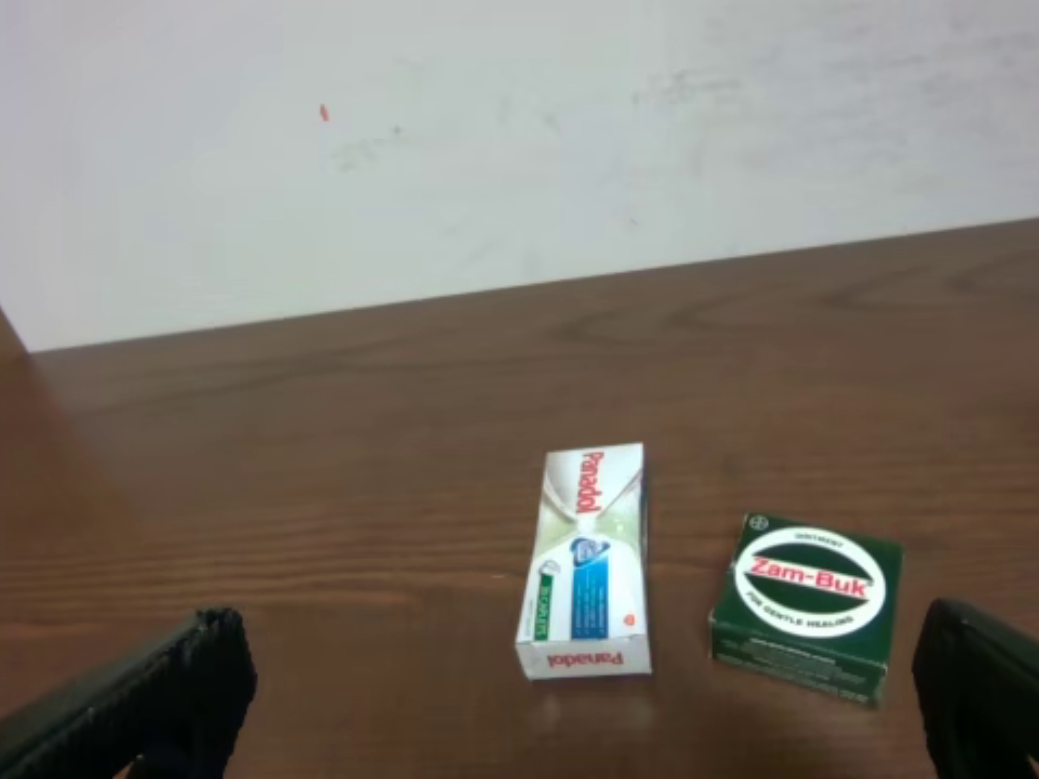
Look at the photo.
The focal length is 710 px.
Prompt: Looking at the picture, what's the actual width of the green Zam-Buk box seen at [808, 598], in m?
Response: Approximately 0.061 m.

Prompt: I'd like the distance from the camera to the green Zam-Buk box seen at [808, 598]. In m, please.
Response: Approximately 0.264 m.

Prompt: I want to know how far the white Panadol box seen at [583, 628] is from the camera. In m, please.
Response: That's 0.268 m.

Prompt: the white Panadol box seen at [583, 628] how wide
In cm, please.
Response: Roughly 4.7 cm.

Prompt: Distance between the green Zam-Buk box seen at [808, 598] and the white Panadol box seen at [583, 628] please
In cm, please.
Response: About 8.6 cm apart.

